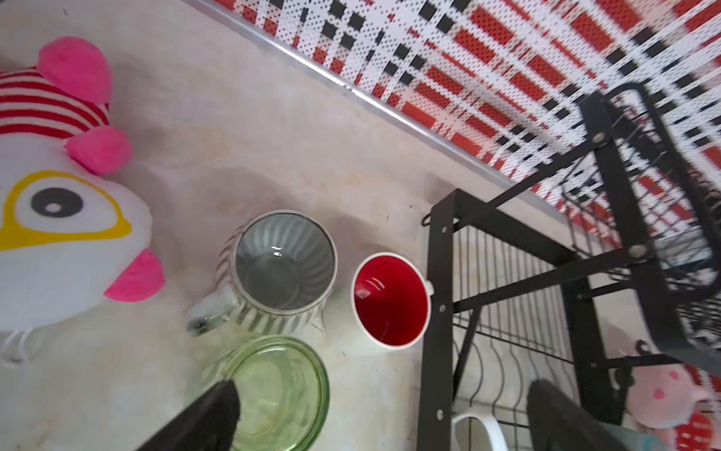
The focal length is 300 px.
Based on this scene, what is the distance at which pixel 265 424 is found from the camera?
157mm

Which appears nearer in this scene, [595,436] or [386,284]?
[595,436]

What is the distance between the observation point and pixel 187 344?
0.878 feet

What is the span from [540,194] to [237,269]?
0.66 meters

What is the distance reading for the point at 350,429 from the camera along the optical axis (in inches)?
11.69

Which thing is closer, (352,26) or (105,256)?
(105,256)

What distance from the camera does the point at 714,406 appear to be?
553mm

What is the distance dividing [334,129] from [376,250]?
0.565 feet

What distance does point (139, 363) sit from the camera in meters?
0.25

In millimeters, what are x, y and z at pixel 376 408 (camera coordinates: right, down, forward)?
(17, 175, 314)

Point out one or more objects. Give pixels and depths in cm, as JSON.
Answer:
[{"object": "red mug", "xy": [390, 299], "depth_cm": 33.2}, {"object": "ribbed mug", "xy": [284, 262], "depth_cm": 30.7}]

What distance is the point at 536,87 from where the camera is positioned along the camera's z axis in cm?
47.3

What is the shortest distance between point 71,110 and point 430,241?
35.7 cm

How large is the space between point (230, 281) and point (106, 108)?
17.2cm

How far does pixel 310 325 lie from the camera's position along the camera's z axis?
1.034ft

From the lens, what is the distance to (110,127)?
0.22 m

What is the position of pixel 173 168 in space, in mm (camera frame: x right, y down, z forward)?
(-185, -53, 318)

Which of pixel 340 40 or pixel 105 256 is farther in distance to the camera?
pixel 340 40
